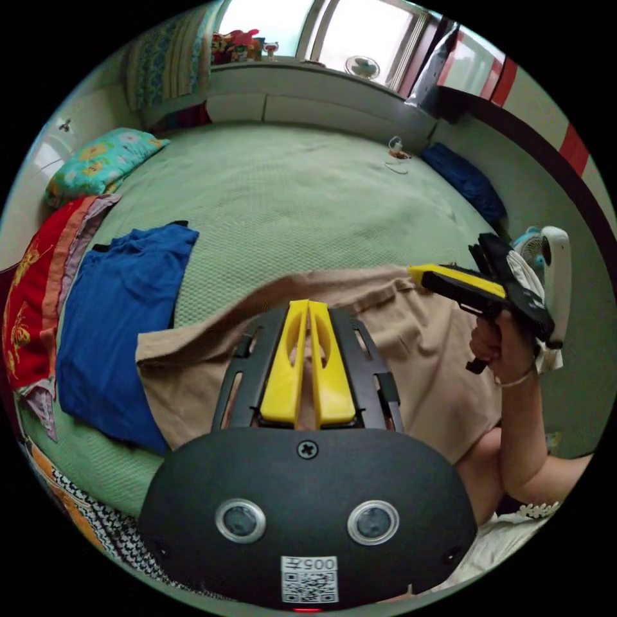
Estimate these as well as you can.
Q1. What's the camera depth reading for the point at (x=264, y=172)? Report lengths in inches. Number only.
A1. 14.4

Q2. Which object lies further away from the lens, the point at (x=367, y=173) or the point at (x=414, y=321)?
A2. point at (x=367, y=173)

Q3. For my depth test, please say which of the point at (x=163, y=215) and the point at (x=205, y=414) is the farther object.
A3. point at (x=163, y=215)

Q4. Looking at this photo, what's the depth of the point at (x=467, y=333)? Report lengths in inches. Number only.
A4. 10.7

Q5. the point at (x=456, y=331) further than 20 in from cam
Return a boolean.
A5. False

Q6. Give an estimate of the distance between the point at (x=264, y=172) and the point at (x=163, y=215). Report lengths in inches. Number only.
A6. 10.3

